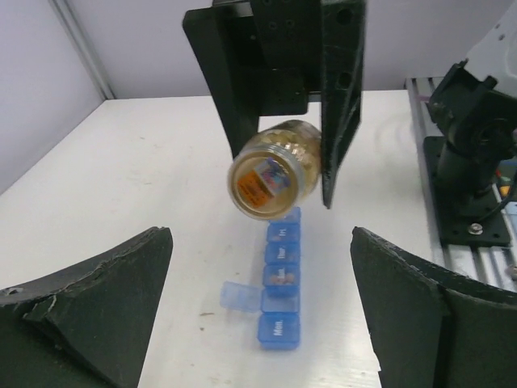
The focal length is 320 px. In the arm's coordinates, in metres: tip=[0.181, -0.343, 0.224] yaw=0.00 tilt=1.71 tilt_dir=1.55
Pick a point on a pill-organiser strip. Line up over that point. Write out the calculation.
Pill-organiser strip: at (282, 279)
Where the gripper would land: (298, 381)
Error right in the image ≈ -0.007 m
Error up in the image ≈ 0.091 m
Image right, in the arm's axes = (cos(yaw), sin(yaw)) = (cos(0.00), sin(0.00)) = (1.000, 0.000)
Image up, in the arm's axes = (-sin(yaw), cos(yaw)) = (0.000, 1.000)
Move = error right × image right + error up × image up = -0.007 × (1.000, 0.000) + 0.091 × (0.000, 1.000) = (-0.007, 0.091) m
Goal = tip + move = (0.181, -0.343) + (-0.007, 0.091) = (0.174, -0.252) m
Distance to move = √((-0.007)² + 0.091²) = 0.091 m
Lined up before moving (within 0.02 m)? 0.091 ≥ 0.02, so no
